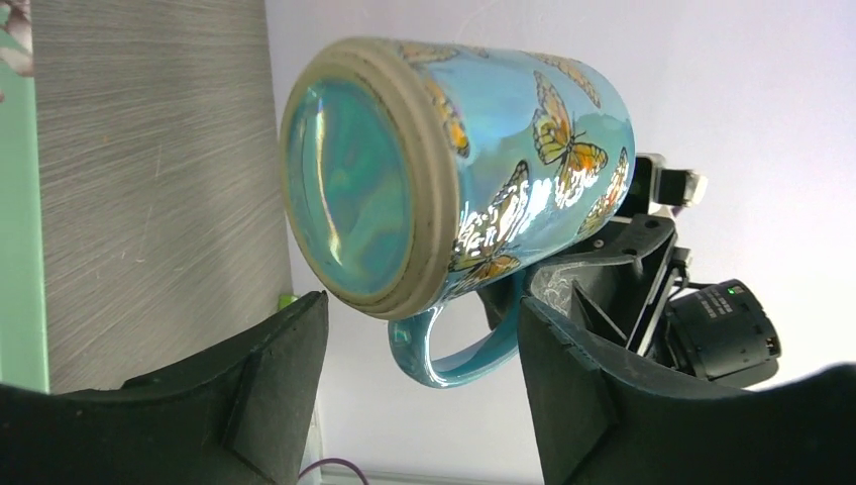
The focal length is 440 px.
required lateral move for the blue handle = right
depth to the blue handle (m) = 0.17
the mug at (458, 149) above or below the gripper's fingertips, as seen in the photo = above
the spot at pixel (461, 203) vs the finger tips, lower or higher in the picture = higher
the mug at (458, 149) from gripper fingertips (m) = 0.07
